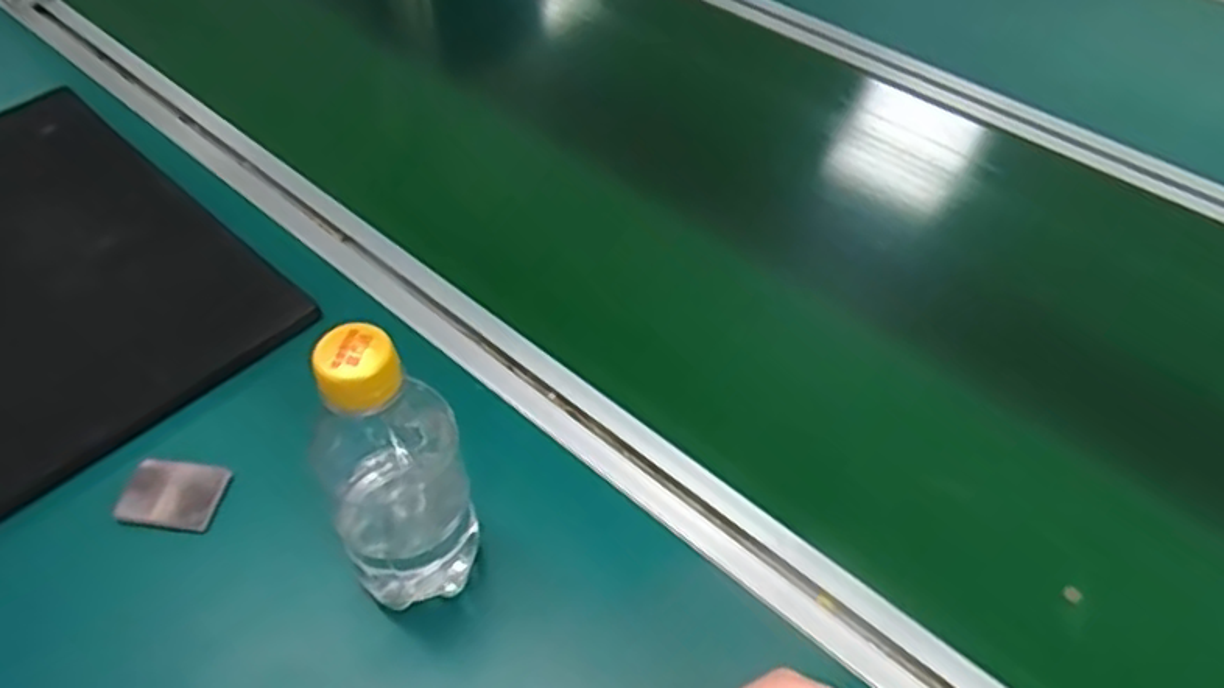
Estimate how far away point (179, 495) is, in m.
0.447
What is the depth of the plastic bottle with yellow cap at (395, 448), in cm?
38.3
